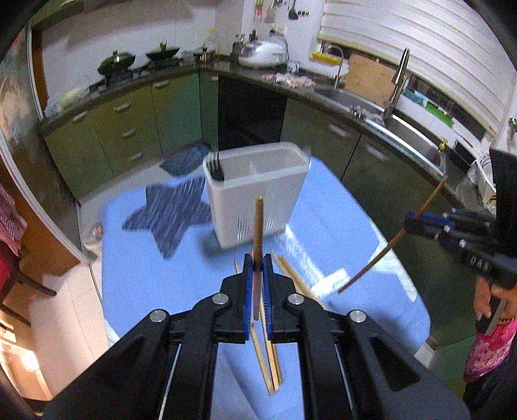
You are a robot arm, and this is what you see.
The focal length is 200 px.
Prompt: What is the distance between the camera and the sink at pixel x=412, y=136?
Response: 71.2 cm from the camera.

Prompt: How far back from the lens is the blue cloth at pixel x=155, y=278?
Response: It's roughly 29.7 cm from the lens.

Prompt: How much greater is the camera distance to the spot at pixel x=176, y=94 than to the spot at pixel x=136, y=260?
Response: 92.8 cm.

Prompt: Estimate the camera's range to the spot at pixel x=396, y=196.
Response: About 66.8 cm.

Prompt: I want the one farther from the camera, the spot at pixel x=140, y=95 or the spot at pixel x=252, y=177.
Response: That would be the spot at pixel x=140, y=95.

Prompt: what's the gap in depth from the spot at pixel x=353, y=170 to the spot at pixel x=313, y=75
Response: Just about 33.3 cm.

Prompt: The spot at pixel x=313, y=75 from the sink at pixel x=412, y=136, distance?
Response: About 80.6 cm, straight-line.

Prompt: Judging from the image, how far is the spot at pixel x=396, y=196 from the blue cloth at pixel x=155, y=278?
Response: Roughly 85.3 cm.

